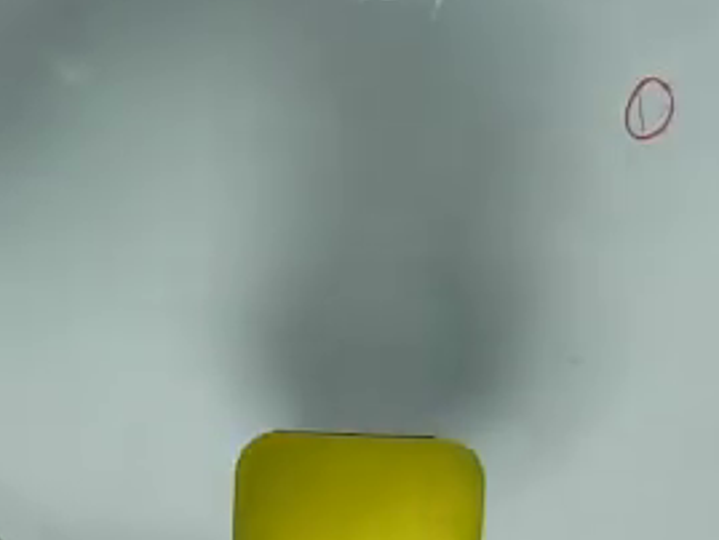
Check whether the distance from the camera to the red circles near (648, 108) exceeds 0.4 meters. no
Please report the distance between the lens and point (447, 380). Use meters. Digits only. 0.202
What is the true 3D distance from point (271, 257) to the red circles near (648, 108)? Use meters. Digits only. 0.184
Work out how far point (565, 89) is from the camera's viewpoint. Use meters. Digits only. 0.231
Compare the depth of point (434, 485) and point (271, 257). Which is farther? point (271, 257)
